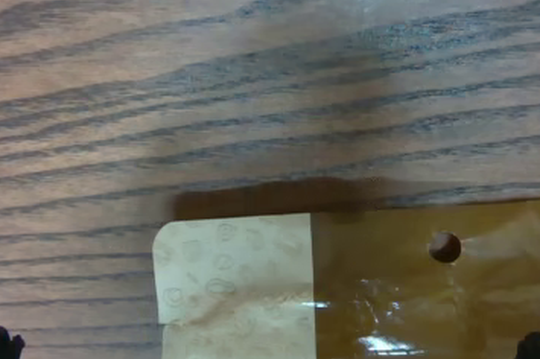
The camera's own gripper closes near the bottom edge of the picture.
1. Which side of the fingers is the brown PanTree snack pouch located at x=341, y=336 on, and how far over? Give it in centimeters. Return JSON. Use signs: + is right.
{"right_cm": 1.5}
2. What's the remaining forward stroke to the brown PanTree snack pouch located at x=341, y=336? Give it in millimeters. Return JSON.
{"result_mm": 22}
